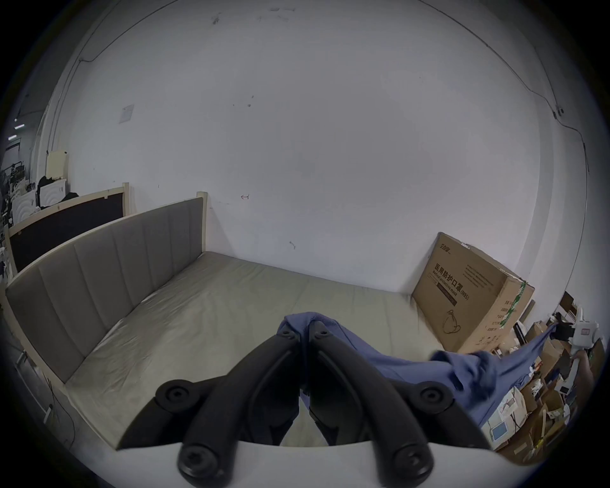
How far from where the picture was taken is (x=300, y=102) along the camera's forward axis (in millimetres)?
787

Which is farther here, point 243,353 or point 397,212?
point 397,212

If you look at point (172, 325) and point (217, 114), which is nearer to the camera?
point (172, 325)

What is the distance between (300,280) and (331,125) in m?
0.891

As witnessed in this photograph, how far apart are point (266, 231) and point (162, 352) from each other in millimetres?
828

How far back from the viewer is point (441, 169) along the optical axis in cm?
84.2

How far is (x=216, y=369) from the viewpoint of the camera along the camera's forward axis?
0.429 m

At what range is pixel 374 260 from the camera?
108.1 cm

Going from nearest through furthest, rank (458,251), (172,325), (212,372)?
(212,372) < (172,325) < (458,251)

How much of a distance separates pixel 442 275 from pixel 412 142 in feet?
2.669

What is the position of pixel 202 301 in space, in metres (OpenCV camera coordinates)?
(-0.451, 0.247, 0.685)

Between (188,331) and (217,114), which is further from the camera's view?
(217,114)

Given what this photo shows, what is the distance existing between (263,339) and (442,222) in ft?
3.997

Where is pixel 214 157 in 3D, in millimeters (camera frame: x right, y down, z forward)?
(-547, -525, 913)

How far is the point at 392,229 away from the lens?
3.295 feet

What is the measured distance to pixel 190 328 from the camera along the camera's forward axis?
53.6 cm

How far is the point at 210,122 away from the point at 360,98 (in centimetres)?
88.4

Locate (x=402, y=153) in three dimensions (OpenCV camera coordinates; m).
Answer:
(0.547, -0.519, 0.843)

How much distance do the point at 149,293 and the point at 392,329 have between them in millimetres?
1166

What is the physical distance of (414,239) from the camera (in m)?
1.014

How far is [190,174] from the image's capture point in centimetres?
95.1

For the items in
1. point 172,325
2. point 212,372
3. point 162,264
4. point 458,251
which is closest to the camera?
point 212,372

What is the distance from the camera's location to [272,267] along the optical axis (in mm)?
1112
